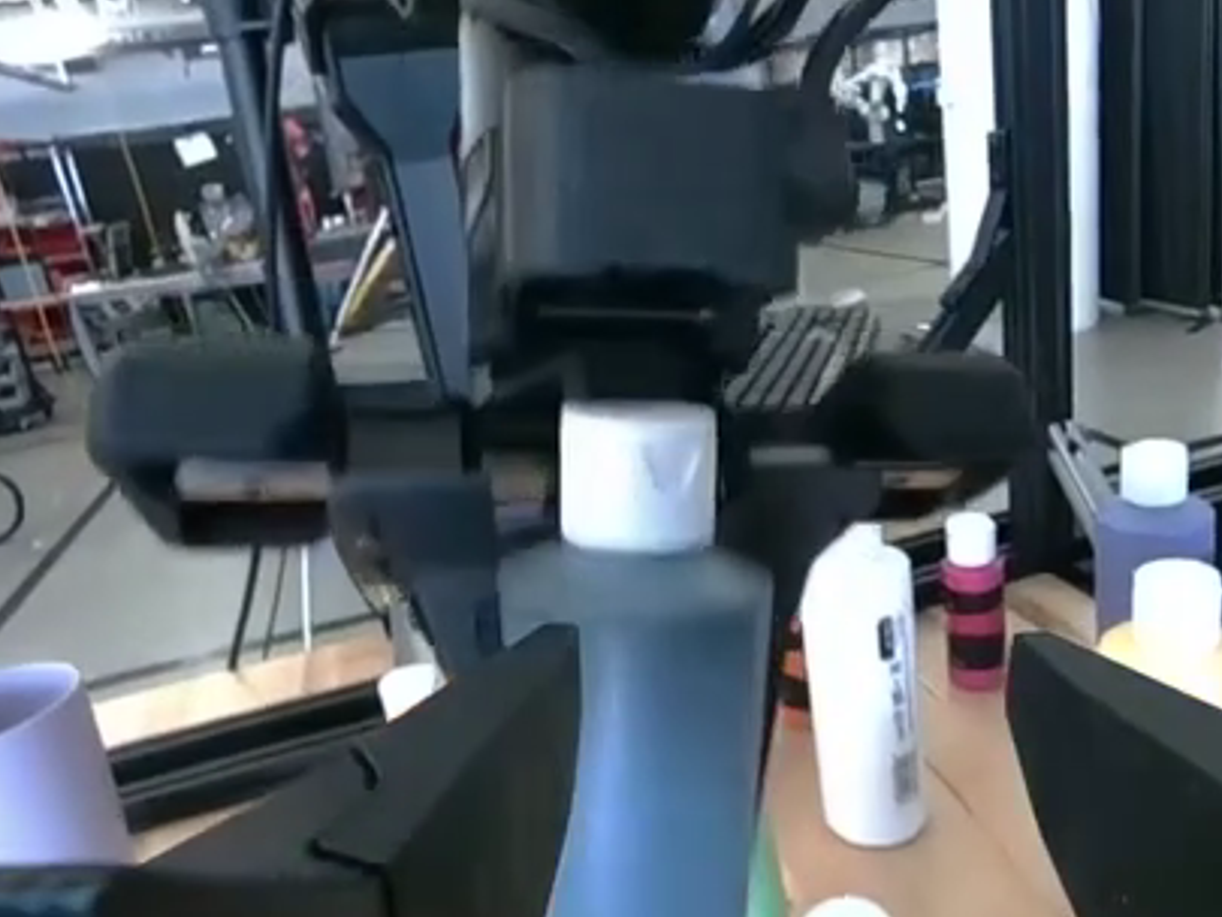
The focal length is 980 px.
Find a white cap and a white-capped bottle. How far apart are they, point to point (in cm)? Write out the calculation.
White cap: pixel (635, 444), depth: about 16.0 cm
White-capped bottle: pixel (858, 598), depth: about 40.9 cm
Gap across the image: about 9.0 cm
Depth gap = 40.9 - 16.0 = 24.9 cm
Total distance = sqrt(gap across the image^2 + depth gap^2) = sqrt(9.0^2 + 24.9^2) = 26.5 cm
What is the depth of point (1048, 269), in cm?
60.8
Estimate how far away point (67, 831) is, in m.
0.423
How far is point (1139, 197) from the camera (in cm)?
402.1
